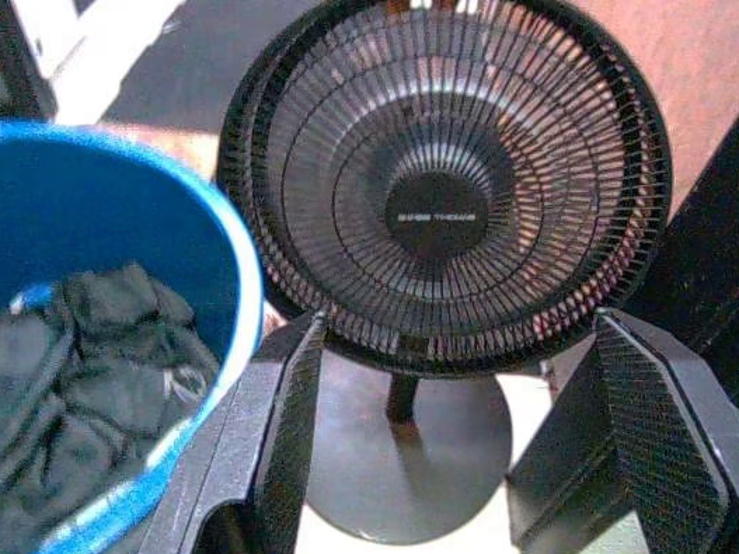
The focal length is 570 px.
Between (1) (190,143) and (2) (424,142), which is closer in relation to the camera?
(2) (424,142)

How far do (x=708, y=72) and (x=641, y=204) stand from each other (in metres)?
0.175

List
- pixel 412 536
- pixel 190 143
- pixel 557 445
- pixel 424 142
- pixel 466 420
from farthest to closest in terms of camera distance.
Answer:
pixel 190 143
pixel 466 420
pixel 412 536
pixel 557 445
pixel 424 142

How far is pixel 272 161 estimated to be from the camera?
42.8 centimetres

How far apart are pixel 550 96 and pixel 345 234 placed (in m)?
0.187

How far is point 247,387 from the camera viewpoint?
0.086m

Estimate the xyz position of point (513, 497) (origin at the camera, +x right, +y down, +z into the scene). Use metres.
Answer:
(0.196, 0.295, 0.765)

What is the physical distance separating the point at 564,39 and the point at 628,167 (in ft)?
0.345

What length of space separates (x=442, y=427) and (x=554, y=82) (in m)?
0.555

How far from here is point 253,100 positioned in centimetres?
40.4

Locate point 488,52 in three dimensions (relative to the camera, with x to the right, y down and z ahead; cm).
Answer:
(8.1, -15.2, 37.2)

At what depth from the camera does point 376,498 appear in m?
0.748

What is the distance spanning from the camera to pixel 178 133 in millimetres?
1168

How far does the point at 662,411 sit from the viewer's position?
0.083m

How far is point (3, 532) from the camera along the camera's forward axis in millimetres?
347

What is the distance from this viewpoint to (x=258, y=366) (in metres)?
0.090

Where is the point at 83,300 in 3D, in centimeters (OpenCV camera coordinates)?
(-21.6, 1.7, 44.3)

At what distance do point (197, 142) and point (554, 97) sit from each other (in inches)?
36.06

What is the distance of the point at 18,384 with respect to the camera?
377mm

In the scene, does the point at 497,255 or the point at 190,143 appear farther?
the point at 190,143

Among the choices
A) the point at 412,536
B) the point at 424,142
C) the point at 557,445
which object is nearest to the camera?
the point at 424,142

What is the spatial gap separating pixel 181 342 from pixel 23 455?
118 millimetres

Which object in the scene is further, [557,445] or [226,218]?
[557,445]
